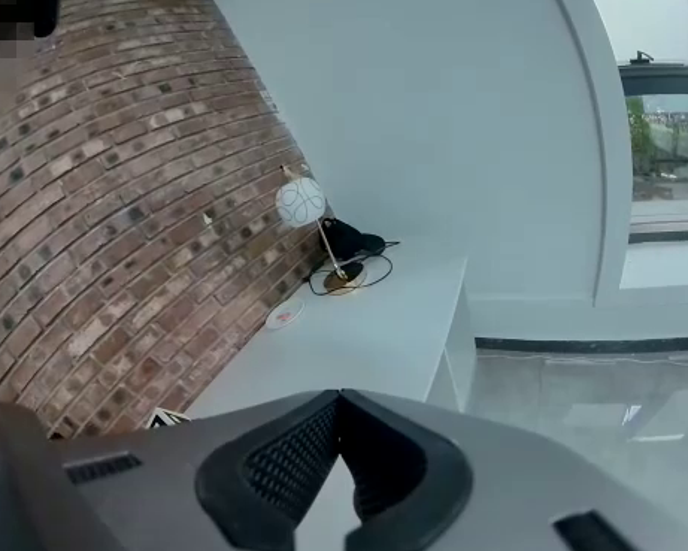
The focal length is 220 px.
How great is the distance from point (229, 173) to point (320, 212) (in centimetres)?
40.2

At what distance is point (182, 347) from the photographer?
557mm

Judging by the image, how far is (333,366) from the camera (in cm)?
46.7

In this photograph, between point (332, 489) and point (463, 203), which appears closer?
point (332, 489)

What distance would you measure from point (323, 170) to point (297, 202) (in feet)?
1.652

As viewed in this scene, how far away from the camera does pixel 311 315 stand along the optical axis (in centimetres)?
68.0

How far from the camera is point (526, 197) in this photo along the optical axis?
24.04 inches

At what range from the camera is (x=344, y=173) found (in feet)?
2.971

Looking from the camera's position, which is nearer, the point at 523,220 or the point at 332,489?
the point at 332,489

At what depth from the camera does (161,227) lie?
1.744 feet

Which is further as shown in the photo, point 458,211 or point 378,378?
point 458,211

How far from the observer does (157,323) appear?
0.511 m

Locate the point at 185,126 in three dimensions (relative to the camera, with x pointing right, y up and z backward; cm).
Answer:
(-51.1, 48.8, -56.8)

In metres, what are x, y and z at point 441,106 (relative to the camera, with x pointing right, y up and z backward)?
(0.306, 0.531, -0.588)

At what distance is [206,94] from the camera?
23.93 inches

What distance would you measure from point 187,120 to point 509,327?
5.039 ft

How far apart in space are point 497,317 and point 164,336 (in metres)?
1.274

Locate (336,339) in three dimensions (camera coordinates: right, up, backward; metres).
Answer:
(-0.018, -0.156, -0.537)

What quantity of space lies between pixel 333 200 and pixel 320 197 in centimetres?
48.2

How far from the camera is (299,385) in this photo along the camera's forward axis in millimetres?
457

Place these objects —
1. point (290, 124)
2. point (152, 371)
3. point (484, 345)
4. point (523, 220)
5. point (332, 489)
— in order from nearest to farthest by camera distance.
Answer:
point (332, 489) → point (152, 371) → point (523, 220) → point (290, 124) → point (484, 345)

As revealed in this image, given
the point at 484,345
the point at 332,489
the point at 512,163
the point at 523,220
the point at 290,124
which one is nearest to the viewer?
the point at 332,489

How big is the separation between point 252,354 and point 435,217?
0.801 m
